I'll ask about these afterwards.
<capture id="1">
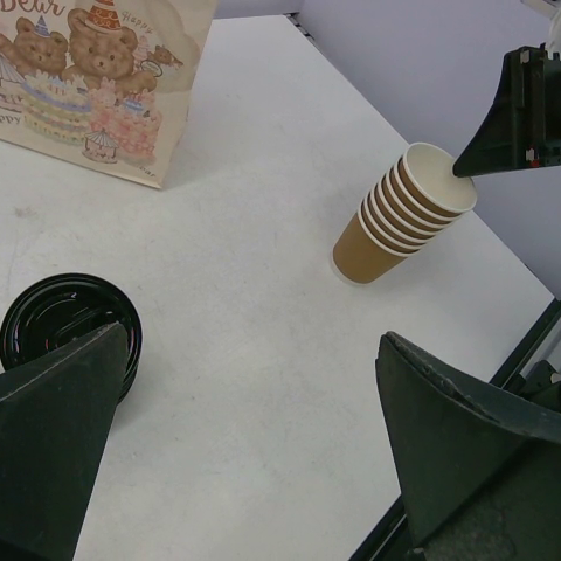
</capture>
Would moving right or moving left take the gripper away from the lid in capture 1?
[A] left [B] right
B
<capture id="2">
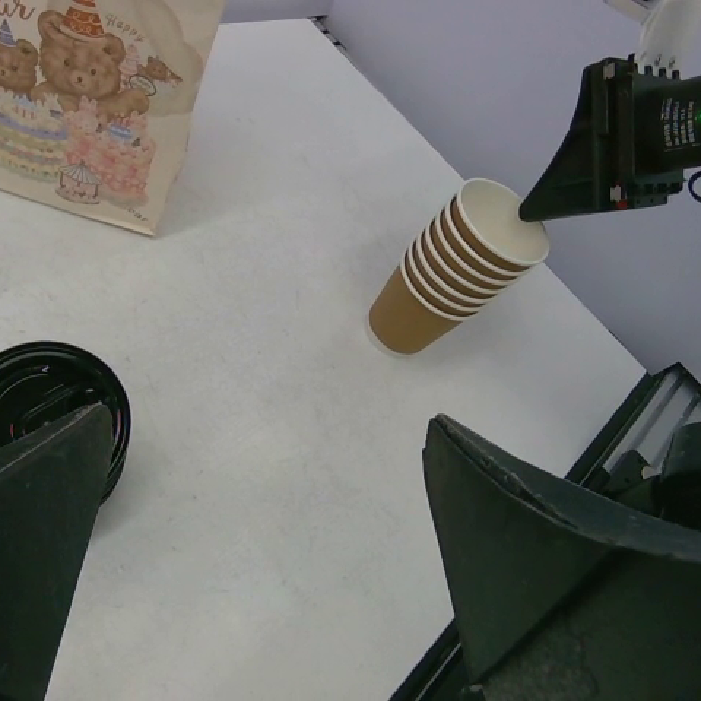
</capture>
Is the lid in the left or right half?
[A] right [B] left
B
